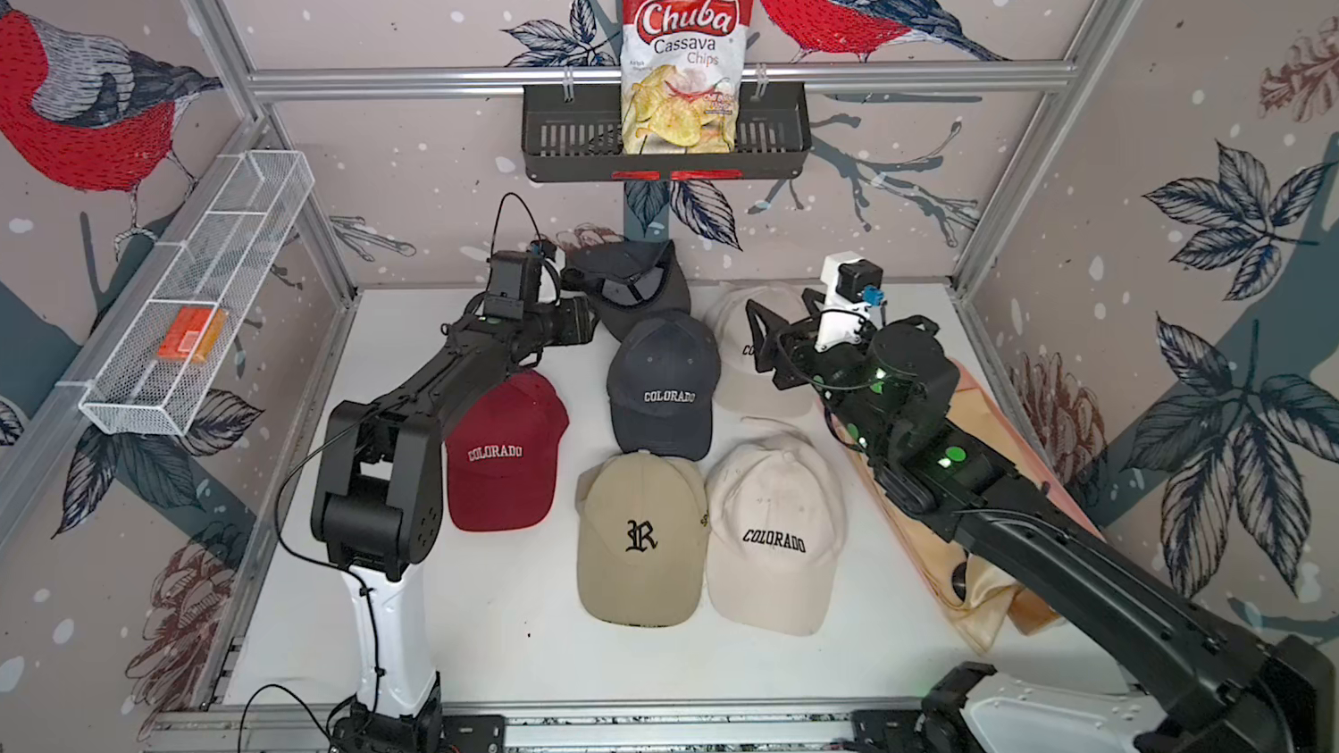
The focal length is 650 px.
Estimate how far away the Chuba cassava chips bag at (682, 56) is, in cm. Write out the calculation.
Edge pixels: (620, 56), (744, 56)
True span ≈ 16.7 cm
Apparent span = 744 - 620 = 124 px
Depth = focal length × true span / apparent span = 650 × 16.7 / 124 = 87.5 cm
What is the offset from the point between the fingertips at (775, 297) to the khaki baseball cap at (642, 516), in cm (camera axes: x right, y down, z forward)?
-14.3, 28.1, 13.9
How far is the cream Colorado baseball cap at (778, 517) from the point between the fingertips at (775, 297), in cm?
32.0
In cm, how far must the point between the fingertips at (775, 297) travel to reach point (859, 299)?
14.4
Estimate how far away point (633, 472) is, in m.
0.889
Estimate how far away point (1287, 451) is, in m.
0.675
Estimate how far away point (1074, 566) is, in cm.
46.8
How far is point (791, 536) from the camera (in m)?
0.852
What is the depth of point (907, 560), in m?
0.889
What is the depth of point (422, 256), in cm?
123.0
